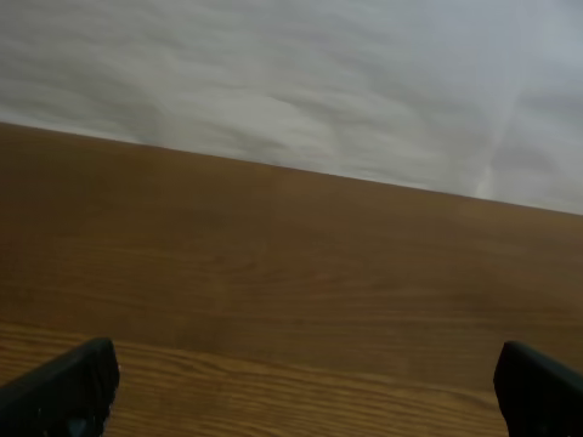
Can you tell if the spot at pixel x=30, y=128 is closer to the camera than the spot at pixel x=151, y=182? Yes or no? No
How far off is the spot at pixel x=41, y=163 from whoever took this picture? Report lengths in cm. 54.7
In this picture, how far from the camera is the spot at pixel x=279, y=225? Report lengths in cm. 48.7
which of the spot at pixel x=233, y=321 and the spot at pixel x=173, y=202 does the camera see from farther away spot at pixel x=173, y=202
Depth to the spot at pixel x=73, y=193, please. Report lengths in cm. 48.8
